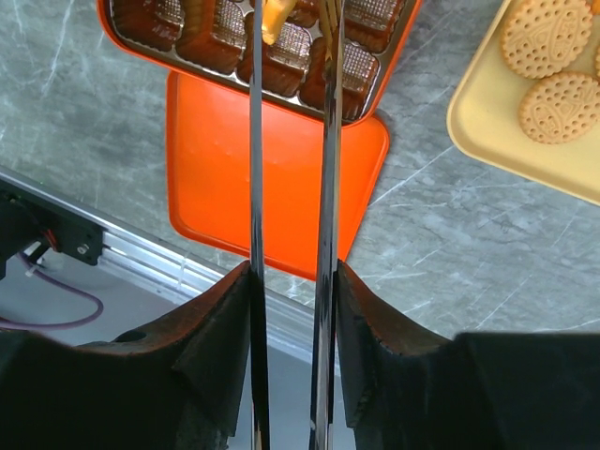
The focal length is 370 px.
how far is pixel x=82, y=180 from pixel x=302, y=19 in real life
Use millimeters. -> about 303 mm
Pixel x=468, y=423 is how far from pixel x=52, y=192, in millimeters? -> about 497 mm
the depth at pixel x=468, y=423, in millimeters? -> about 33 mm
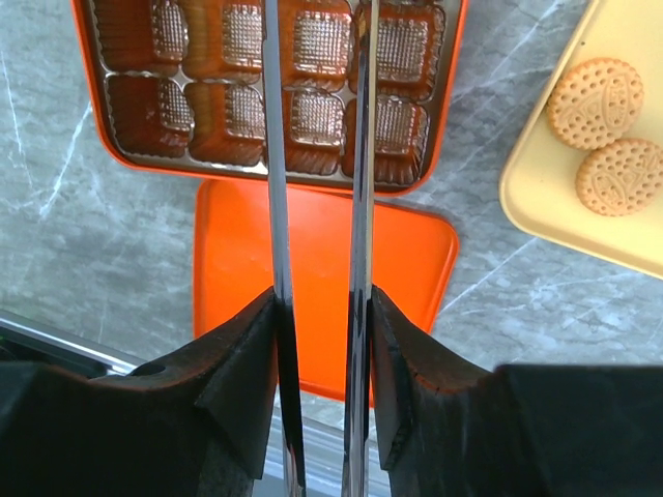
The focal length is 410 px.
how far is pixel x=559, y=164 from pixel x=228, y=289 in real life
Use millimeters. -> about 253 mm
Pixel x=395, y=62 is how far from pixel x=237, y=283, in millimeters? -> about 197 mm
the depth at pixel x=559, y=164, in millimeters? -> about 248 mm
